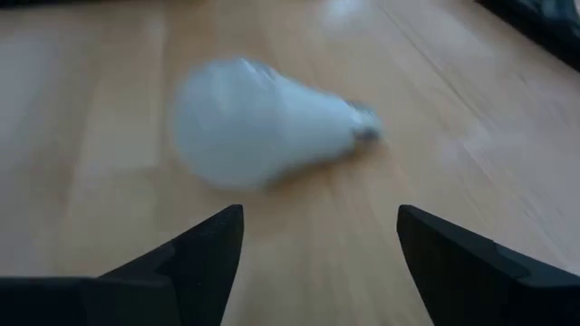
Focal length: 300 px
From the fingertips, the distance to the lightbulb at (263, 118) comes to 5.0 centimeters.
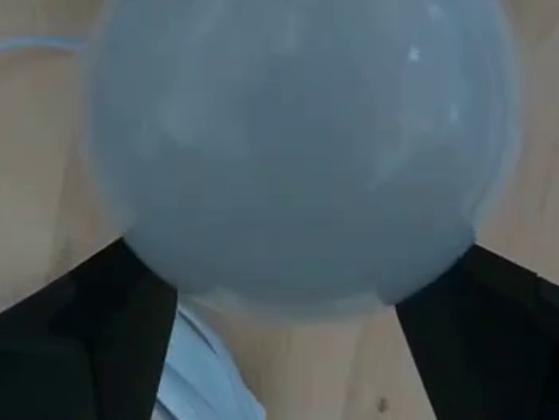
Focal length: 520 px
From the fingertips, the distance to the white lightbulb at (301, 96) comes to 4.9 centimeters.
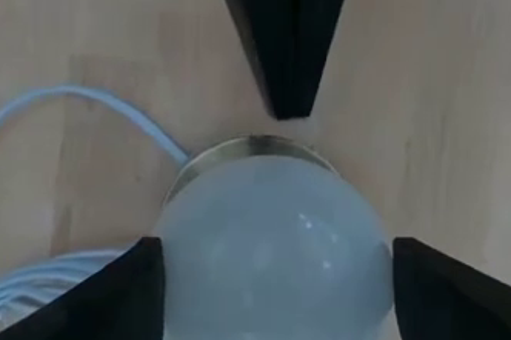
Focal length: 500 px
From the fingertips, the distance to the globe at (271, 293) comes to 1.2 centimeters.
